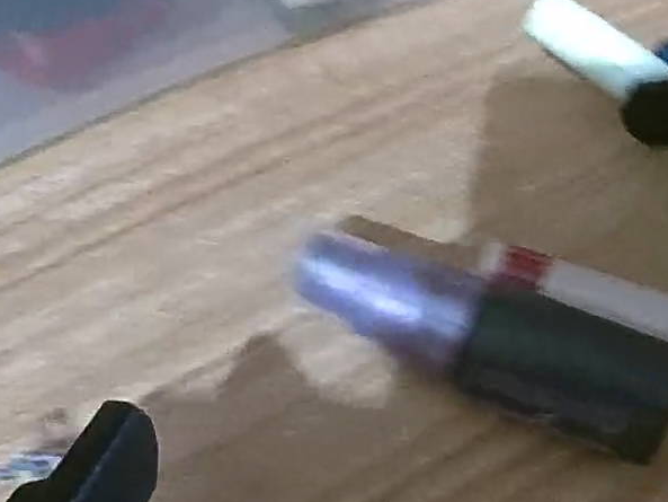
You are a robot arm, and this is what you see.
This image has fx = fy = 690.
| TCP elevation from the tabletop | 0.7 in |
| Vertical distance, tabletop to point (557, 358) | 0.9 in |
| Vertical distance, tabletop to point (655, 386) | 1.0 in |
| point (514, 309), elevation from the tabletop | 0.9 in |
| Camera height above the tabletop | 5.6 in |
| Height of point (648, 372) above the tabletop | 1.0 in |
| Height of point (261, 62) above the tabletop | 0.0 in |
